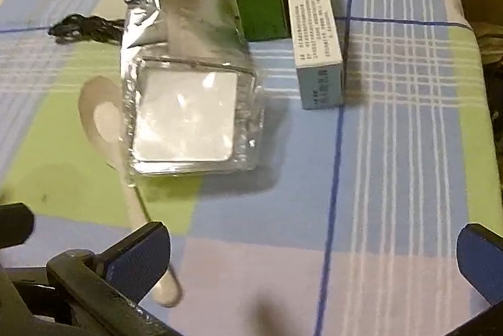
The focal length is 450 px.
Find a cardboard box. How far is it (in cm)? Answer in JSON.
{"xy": [319, 63], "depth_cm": 24.6}
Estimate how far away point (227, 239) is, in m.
0.23
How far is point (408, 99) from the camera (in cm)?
27.6
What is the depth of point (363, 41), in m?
0.31
